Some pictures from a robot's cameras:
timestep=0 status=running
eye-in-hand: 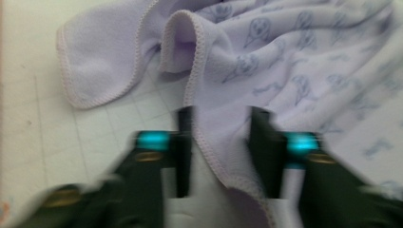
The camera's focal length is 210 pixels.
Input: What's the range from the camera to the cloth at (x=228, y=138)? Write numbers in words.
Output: twelve centimetres
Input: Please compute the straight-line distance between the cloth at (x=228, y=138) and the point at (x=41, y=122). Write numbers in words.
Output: twelve centimetres
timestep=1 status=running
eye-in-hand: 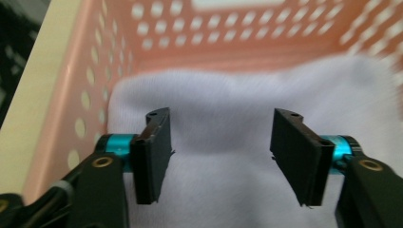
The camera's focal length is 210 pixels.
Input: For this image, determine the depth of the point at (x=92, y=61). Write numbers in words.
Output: twelve centimetres
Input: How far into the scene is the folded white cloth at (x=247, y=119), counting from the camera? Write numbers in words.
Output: fifteen centimetres
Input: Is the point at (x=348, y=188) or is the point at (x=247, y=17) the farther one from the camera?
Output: the point at (x=247, y=17)
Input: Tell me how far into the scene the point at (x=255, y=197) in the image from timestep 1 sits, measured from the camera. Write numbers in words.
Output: fourteen centimetres
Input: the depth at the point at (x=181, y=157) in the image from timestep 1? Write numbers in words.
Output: sixteen centimetres
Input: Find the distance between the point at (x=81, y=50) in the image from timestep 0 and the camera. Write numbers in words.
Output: fifteen centimetres
